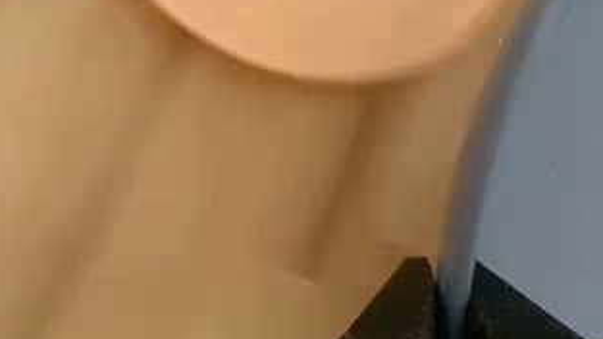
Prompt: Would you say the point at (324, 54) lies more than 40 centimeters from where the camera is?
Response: Nope

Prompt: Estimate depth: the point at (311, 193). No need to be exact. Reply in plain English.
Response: From the viewpoint of this photo, the point at (311, 193) is 26 centimeters away.

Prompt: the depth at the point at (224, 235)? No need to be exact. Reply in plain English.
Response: From the lens, the point at (224, 235) is about 24 centimeters away.

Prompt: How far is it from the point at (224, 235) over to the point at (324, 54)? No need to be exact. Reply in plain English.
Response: The straight-line distance between the point at (224, 235) and the point at (324, 54) is 9 centimeters.

